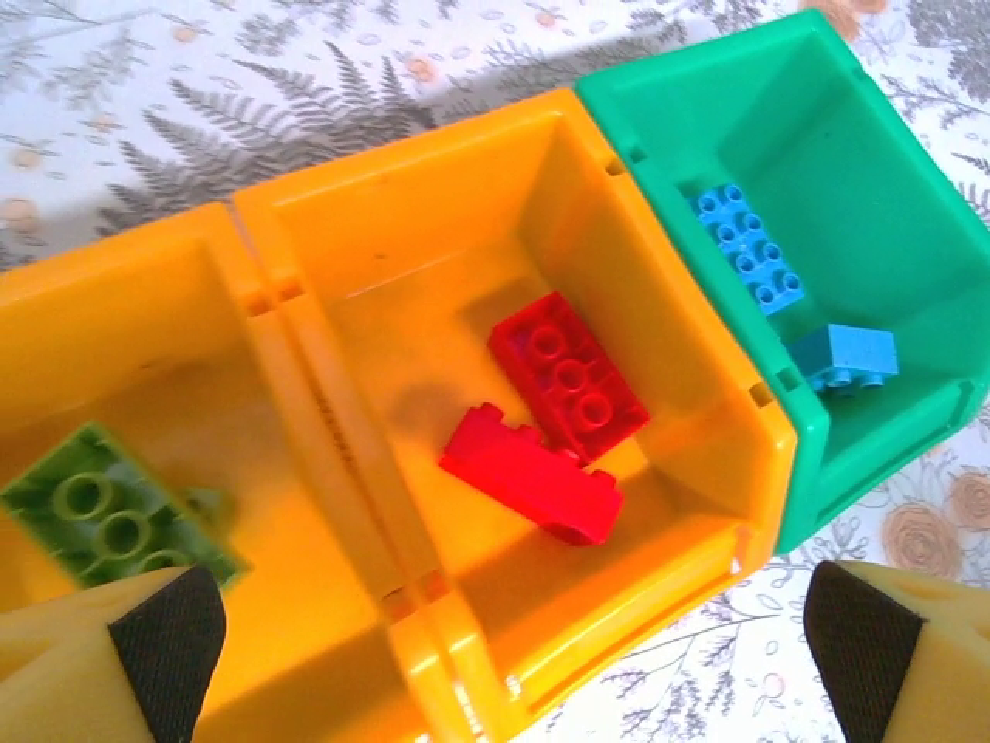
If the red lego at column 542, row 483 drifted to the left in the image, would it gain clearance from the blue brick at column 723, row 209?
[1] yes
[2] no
1
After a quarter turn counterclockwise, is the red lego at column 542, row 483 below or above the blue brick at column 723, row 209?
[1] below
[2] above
1
